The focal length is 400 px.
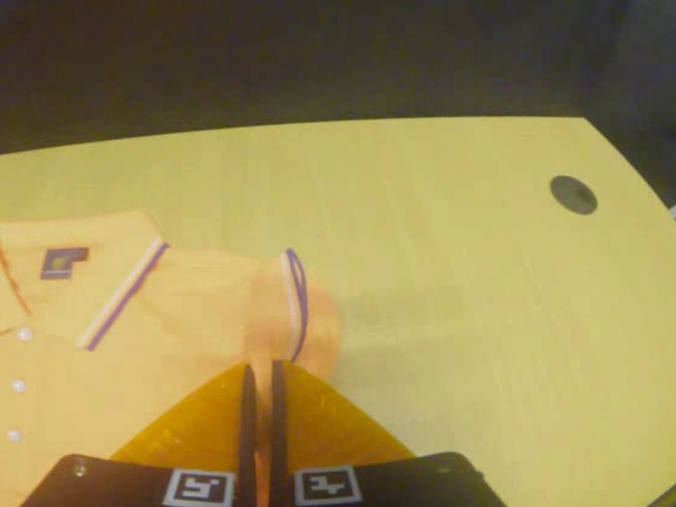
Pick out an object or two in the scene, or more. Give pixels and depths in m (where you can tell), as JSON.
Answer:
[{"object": "sleeve", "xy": [297, 323]}, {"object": "bench", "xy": [478, 298], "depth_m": 0.257}]

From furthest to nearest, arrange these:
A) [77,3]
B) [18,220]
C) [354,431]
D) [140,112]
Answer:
[140,112] → [18,220] → [77,3] → [354,431]

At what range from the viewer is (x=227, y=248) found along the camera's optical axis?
27.5 centimetres

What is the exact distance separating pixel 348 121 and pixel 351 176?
0.095 meters

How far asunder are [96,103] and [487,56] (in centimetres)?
40.3

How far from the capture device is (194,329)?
8.74 inches

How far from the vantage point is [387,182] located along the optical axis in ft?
1.085

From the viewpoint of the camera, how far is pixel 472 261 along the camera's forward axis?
278 mm

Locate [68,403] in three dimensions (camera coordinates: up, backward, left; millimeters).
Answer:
(-107, -170, 146)

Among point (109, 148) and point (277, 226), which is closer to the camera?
point (277, 226)

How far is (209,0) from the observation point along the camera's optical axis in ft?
0.765

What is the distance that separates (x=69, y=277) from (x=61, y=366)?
8.8 cm

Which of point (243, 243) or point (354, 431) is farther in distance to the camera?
point (243, 243)

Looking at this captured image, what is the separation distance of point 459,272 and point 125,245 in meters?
0.246

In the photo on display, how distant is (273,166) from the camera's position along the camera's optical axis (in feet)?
1.108

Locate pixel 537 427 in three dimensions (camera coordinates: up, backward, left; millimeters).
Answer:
(-124, -194, -127)

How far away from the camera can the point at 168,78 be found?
0.296 meters

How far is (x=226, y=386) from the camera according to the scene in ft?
0.414
